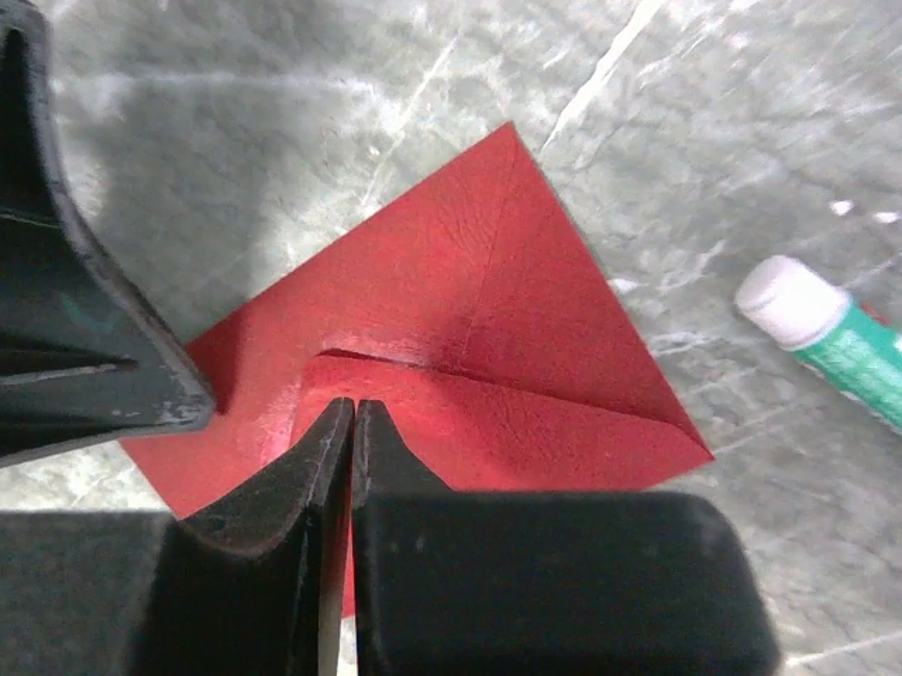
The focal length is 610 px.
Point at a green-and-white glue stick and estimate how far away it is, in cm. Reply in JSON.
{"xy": [860, 352], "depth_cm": 14.4}
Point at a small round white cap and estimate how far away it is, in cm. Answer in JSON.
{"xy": [785, 299], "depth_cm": 14.6}
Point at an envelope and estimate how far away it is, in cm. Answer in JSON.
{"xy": [450, 316], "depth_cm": 18.0}
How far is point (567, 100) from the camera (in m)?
0.161
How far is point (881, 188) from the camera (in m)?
0.151
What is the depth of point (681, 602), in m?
0.030
